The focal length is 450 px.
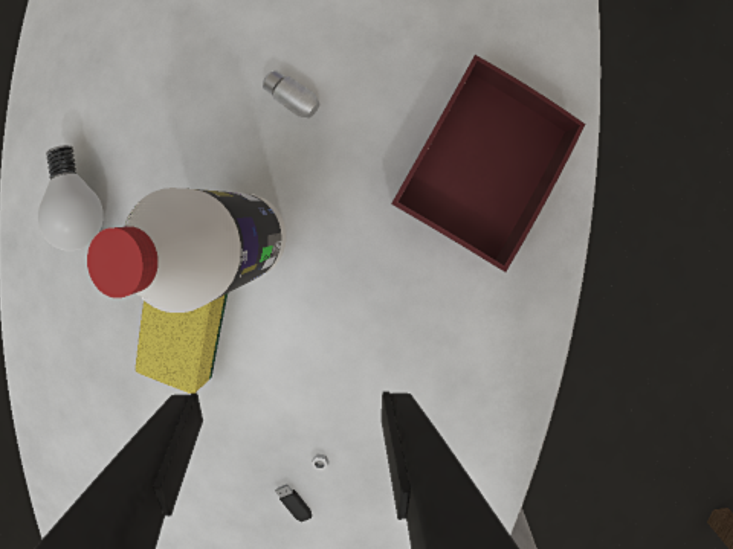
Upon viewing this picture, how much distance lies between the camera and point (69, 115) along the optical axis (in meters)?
0.330

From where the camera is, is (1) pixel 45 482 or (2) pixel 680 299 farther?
(2) pixel 680 299

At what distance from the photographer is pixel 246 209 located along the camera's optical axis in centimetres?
26.1

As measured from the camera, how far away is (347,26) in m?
0.307

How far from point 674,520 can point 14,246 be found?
2.049m

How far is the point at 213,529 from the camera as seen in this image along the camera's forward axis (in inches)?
15.04

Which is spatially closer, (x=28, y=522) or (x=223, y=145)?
(x=223, y=145)

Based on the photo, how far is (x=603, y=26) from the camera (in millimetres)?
1053

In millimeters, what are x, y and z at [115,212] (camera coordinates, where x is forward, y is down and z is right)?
(340, -54, -215)

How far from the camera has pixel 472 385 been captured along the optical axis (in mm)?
342

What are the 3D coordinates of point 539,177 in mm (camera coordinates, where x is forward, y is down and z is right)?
(313, -72, 130)

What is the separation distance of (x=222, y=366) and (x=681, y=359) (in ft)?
4.648

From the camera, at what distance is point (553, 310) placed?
0.329 m

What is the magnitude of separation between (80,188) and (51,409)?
25.1 cm

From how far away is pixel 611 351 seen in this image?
1.190m

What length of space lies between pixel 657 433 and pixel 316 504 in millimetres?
1367
